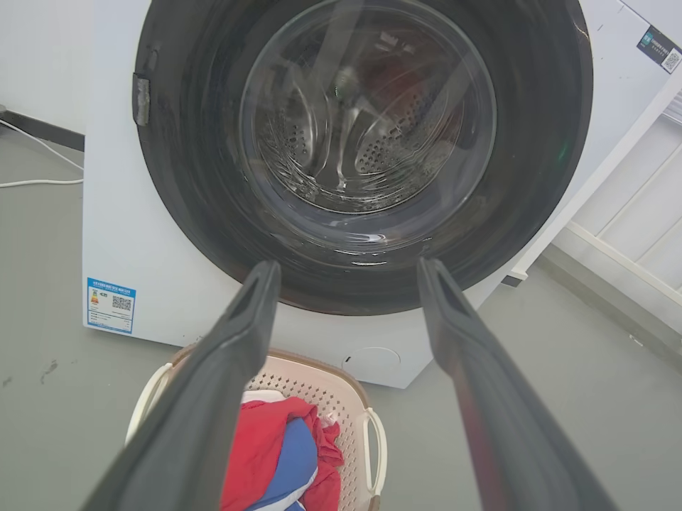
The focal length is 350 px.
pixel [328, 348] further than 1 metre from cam no
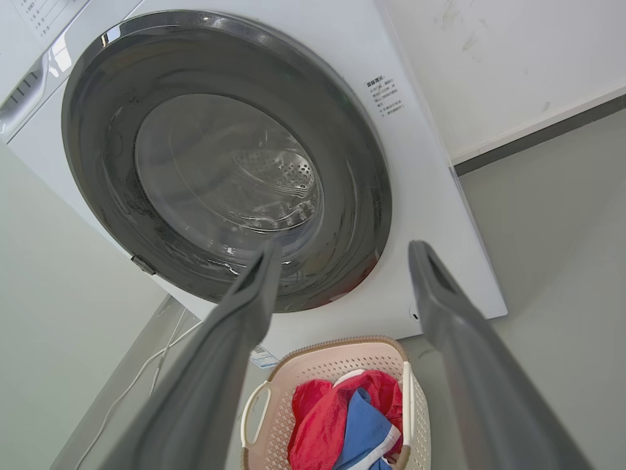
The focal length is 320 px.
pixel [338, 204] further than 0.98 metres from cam no
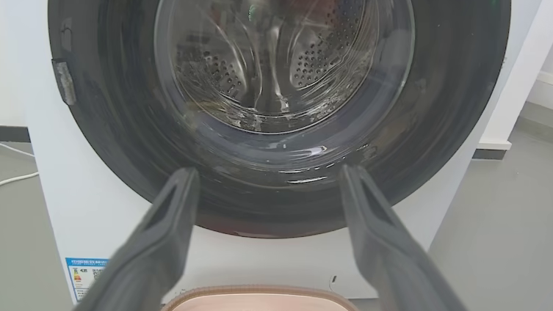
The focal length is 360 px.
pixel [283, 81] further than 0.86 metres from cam no
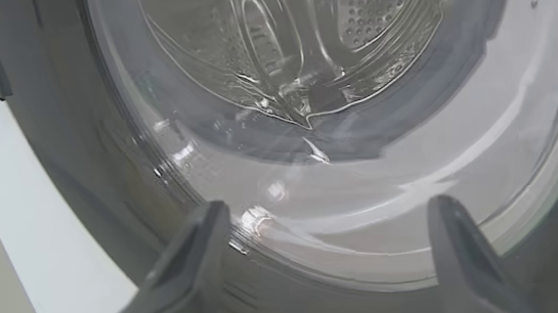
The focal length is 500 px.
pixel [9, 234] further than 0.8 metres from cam no
